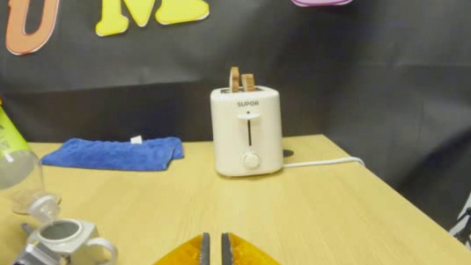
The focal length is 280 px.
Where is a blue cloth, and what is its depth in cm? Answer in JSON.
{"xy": [114, 152], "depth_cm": 62.7}
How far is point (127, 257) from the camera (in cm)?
25.5
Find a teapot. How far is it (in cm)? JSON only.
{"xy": [74, 246], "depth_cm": 18.8}
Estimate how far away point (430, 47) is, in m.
0.515
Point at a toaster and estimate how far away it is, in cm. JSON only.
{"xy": [247, 128], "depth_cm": 47.0}
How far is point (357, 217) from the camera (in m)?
0.296
